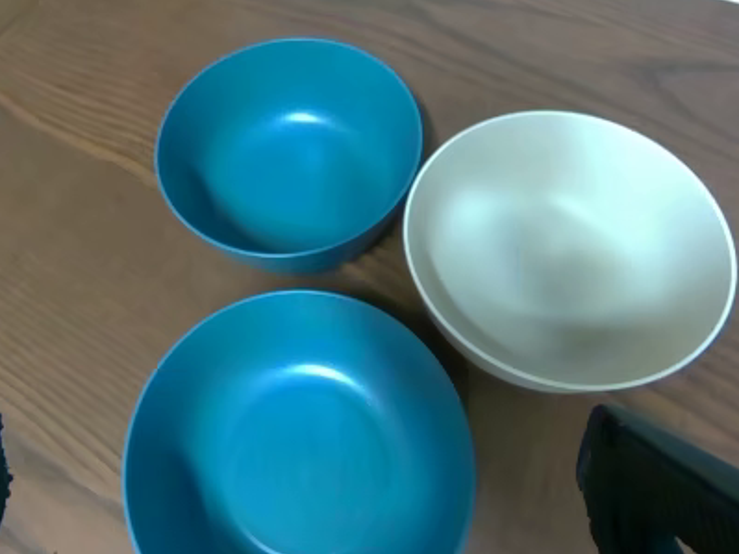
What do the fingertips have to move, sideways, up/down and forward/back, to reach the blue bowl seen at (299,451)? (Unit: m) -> That's 0.010 metres right, 0.191 metres down and 0.180 metres forward.
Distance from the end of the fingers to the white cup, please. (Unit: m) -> I estimate 0.345 metres.
